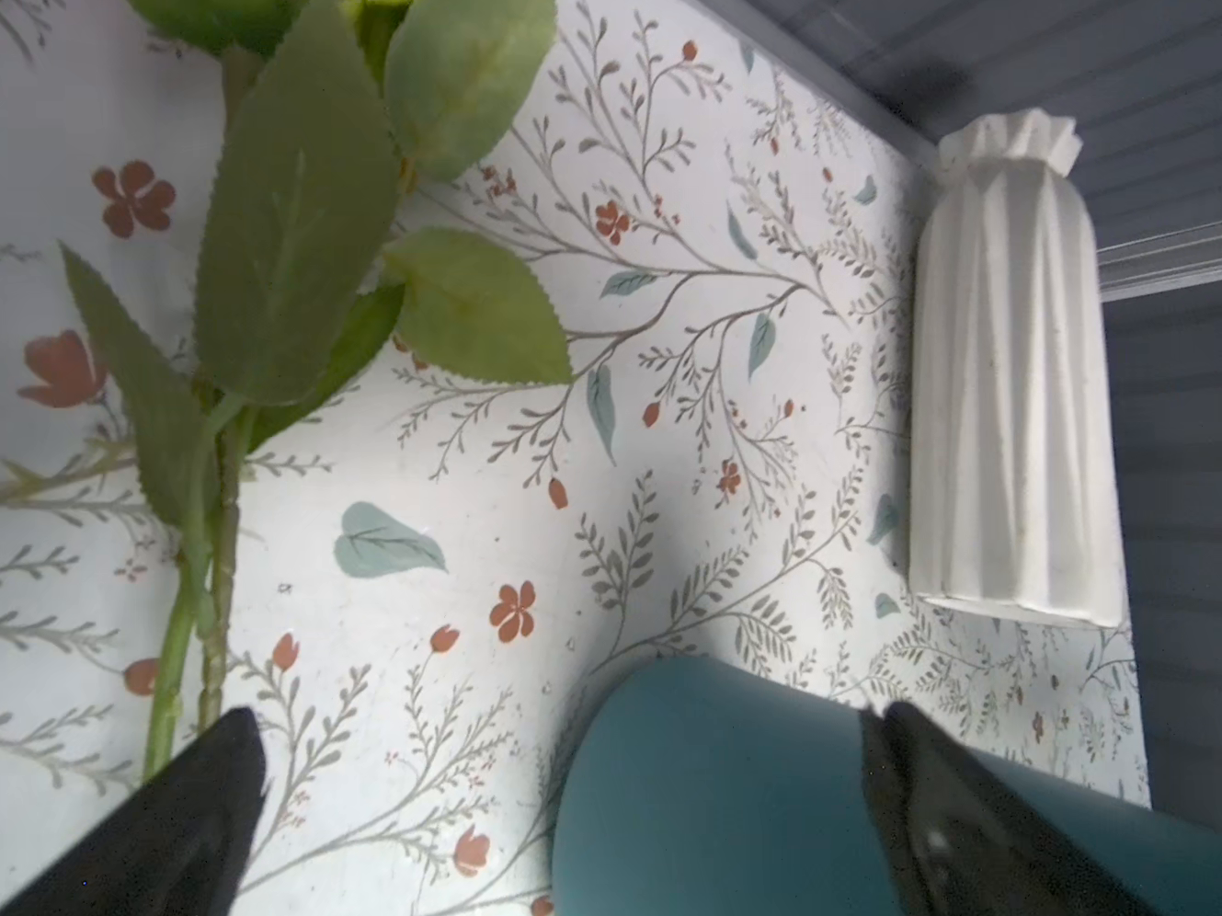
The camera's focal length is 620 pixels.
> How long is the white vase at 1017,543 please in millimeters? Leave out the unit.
233
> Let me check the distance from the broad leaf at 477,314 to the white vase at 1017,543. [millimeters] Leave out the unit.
255
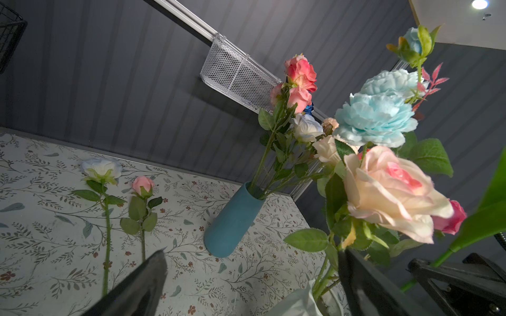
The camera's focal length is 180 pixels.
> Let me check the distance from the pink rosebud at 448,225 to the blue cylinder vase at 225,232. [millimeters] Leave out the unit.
429
